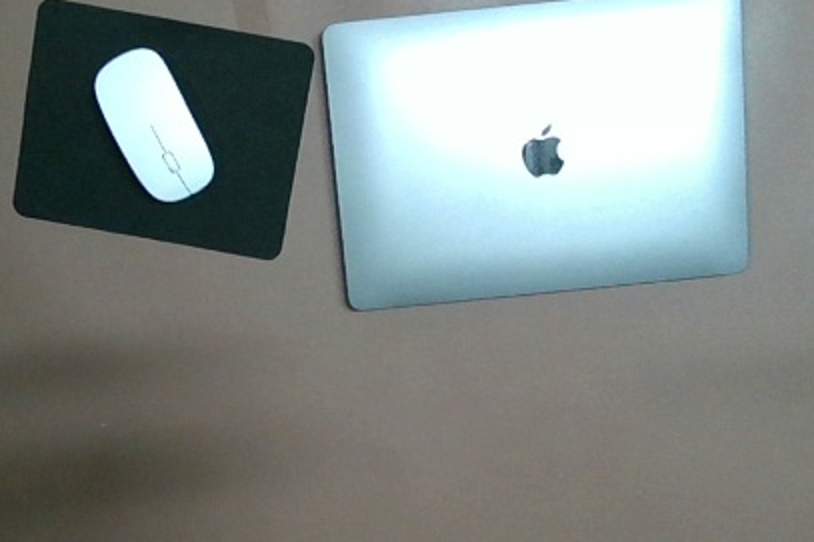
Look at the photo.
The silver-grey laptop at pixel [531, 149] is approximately 21 centimetres in width.
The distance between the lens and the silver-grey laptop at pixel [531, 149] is 57 centimetres.
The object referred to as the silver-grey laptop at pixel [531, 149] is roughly 30 centimetres long.
